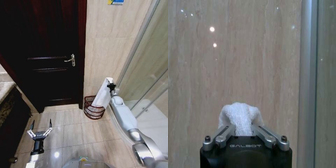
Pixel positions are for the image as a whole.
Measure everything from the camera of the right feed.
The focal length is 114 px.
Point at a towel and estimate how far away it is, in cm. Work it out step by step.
Location: (238, 117)
Endpoints: (218, 119), (262, 119)
Span in pixels = 262 − 218 = 44 px
True span ≈ 7.5 cm
Depth = focal length × true span / span in pixels = 114 × 7.5 / 44 = 19.4 cm
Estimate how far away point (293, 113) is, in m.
0.382
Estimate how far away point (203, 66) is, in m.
0.348
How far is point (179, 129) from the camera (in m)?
0.330
